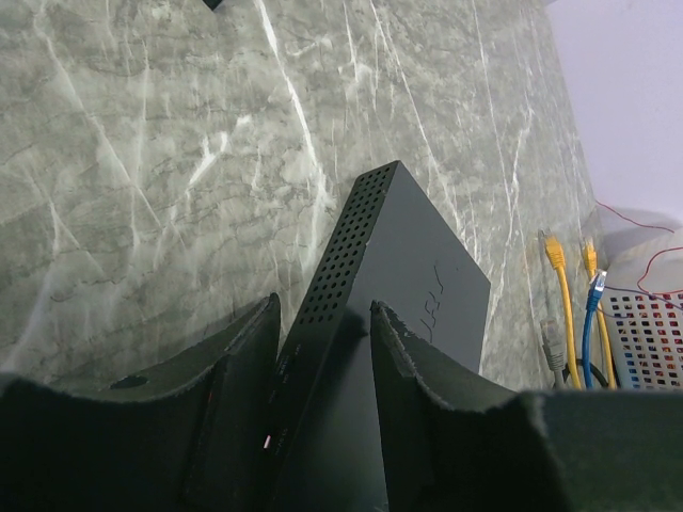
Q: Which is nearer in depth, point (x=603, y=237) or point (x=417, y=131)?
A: Point (x=417, y=131).
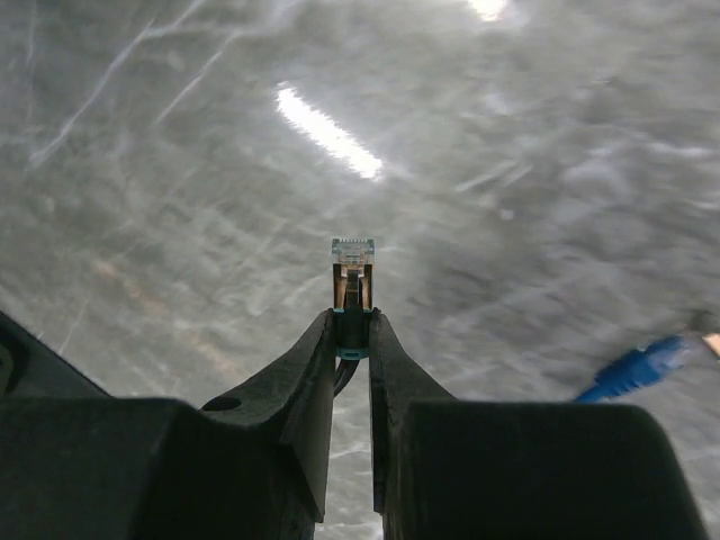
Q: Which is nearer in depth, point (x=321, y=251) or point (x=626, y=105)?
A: Point (x=626, y=105).
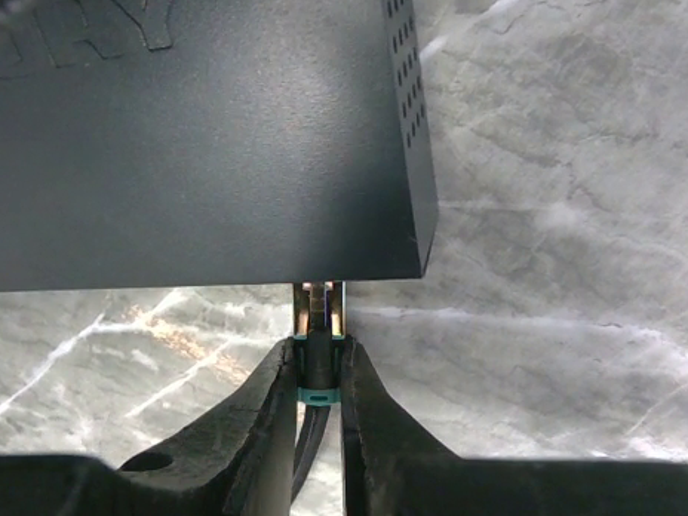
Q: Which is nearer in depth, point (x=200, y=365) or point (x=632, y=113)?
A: Point (x=632, y=113).
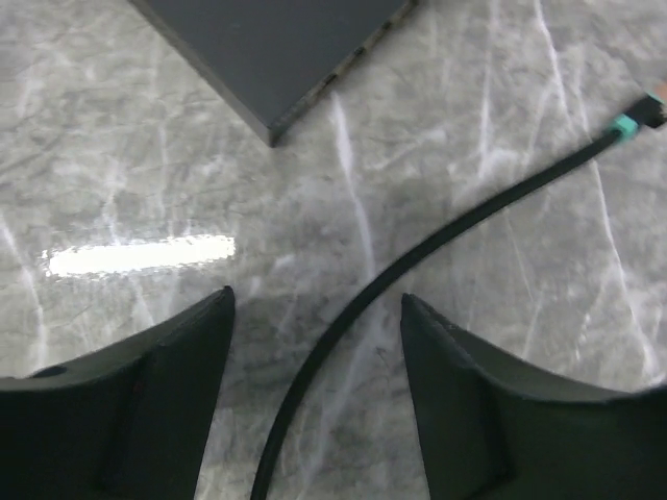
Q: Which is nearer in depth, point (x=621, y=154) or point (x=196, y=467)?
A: Point (x=196, y=467).
